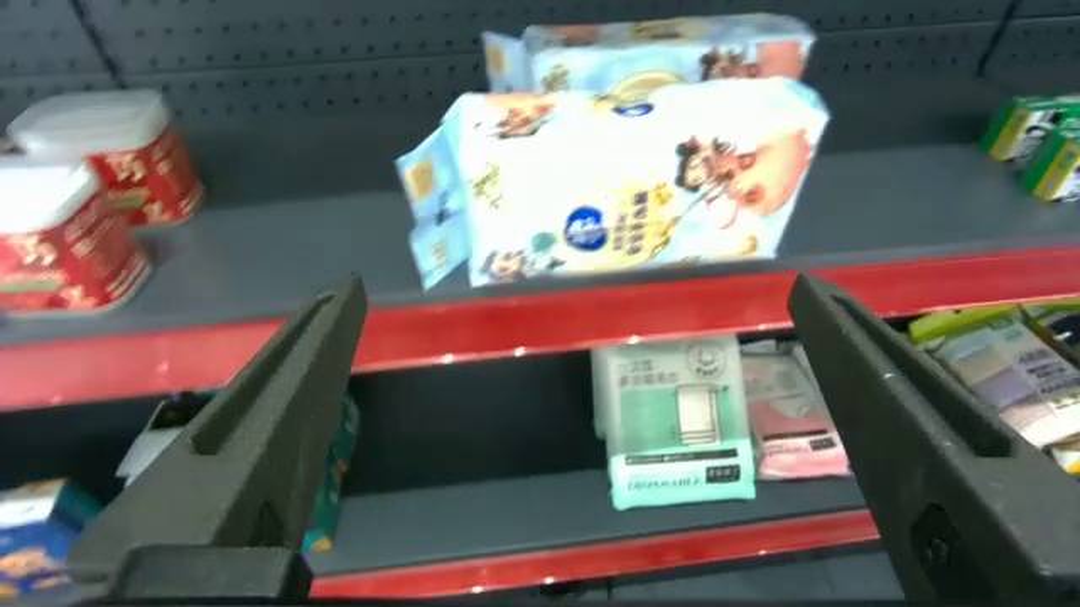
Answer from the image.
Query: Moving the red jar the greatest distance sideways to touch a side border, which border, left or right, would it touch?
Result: right
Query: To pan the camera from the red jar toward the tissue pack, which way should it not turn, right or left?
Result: left
